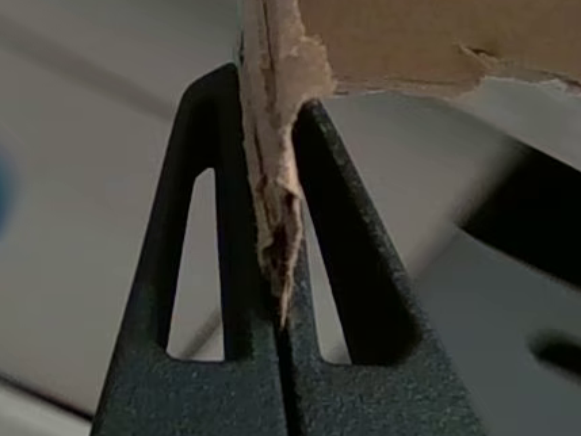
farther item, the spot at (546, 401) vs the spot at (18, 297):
spot at (546, 401)
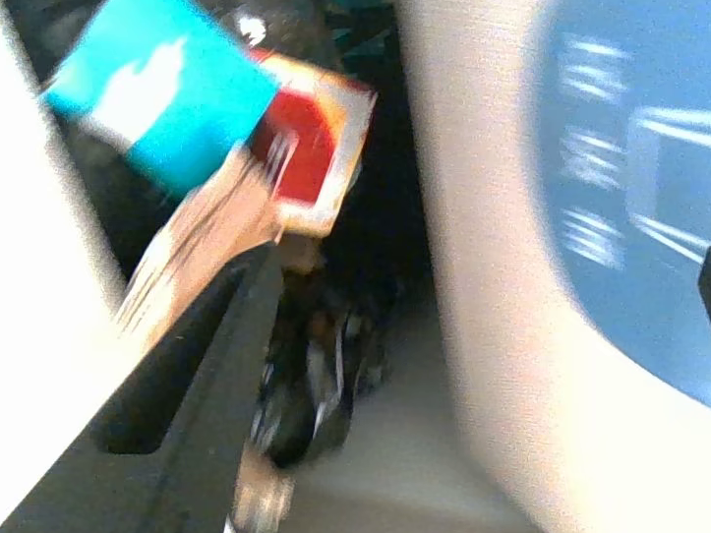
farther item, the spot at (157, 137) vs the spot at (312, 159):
spot at (312, 159)
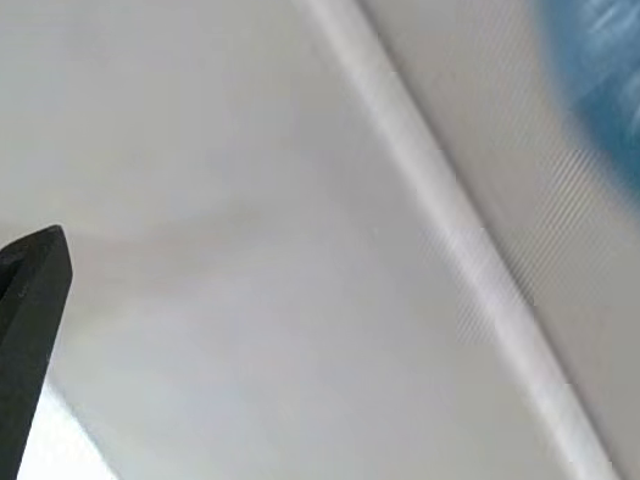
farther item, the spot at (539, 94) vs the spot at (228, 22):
spot at (228, 22)
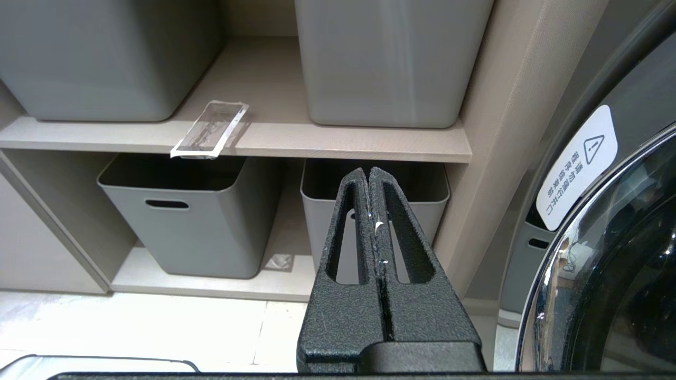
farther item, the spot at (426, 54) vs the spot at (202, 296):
spot at (202, 296)
